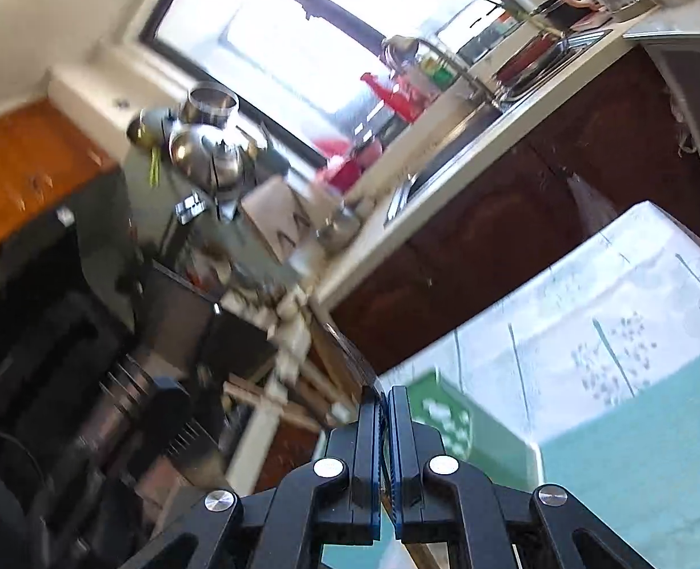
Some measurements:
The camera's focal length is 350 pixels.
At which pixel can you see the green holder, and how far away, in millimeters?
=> x=456, y=428, 219 mm
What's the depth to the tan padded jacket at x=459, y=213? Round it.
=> not visible
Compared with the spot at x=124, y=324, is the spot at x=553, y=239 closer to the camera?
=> yes
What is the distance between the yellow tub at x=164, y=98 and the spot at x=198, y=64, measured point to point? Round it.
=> not in the image
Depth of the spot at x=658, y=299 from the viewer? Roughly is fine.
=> 229 mm
